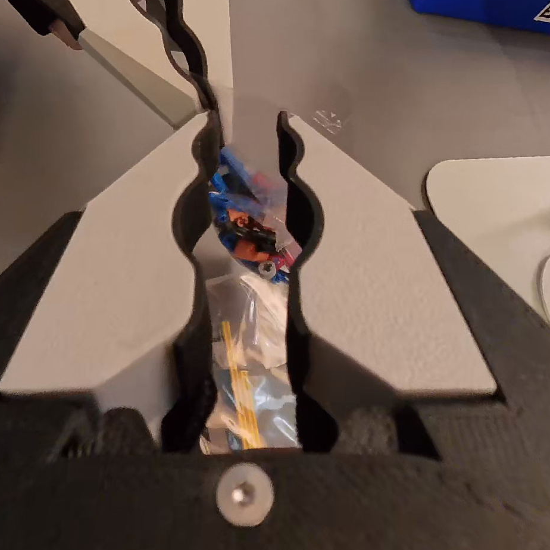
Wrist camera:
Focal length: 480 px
Which one's further back, the small bag at (x=245, y=216) or the spot at pixel (x=277, y=53)? spot at pixel (x=277, y=53)
Tell me how far into the scene the spot at pixel (x=543, y=103) sits, measured from the camera. In inches, please. Roughly is fine. Number only. 15
Looking at this photo, what's the depth of the spot at pixel (x=304, y=177), in inches? Roughly is fine. Number only. 4
